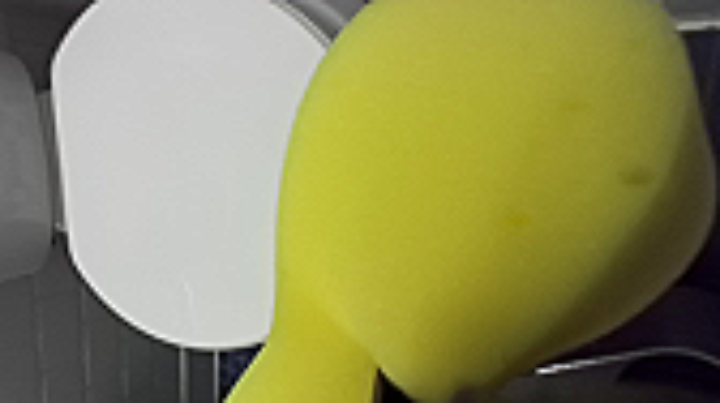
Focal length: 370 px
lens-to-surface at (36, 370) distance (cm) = 76.0
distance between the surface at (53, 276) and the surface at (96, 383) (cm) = 28.3
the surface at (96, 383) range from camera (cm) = 85.8
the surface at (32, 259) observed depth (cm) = 58.9
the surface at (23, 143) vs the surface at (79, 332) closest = surface at (23, 143)
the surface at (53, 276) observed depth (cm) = 76.5
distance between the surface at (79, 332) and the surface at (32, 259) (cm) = 31.3
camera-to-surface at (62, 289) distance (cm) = 78.1
